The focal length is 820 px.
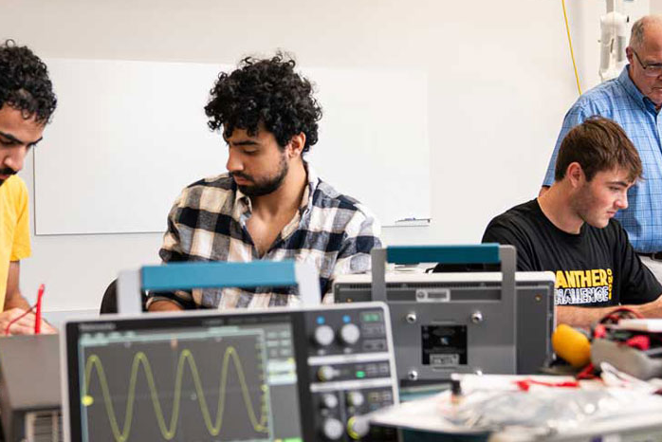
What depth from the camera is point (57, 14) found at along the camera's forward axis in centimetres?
413

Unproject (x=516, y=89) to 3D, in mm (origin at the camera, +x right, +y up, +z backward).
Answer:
(1121, 794, -4955)

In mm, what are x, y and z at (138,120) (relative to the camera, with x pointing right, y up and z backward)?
(-971, 506, -4198)

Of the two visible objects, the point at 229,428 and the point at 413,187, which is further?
the point at 413,187

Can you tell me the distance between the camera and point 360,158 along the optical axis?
4565mm

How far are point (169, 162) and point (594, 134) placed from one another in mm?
2519

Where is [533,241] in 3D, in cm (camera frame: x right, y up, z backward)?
(55, -6, -221)

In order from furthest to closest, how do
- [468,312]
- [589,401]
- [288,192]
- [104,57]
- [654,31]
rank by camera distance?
[104,57], [654,31], [288,192], [468,312], [589,401]

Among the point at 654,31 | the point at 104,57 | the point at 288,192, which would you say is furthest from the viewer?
the point at 104,57

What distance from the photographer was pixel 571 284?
2.22 m

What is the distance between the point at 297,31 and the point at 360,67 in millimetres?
402

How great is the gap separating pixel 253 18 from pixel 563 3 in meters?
1.98

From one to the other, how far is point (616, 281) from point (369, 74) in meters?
2.55

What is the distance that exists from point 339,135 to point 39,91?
100 inches

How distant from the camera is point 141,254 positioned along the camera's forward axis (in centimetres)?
426

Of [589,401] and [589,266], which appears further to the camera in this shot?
[589,266]

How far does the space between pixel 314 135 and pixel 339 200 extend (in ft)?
0.93

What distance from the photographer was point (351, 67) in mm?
4582

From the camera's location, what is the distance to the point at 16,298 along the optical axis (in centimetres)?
237

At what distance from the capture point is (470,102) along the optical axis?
15.9ft

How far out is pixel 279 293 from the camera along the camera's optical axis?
1.84 metres

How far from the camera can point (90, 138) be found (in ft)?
13.5

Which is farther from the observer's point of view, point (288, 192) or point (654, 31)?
point (654, 31)
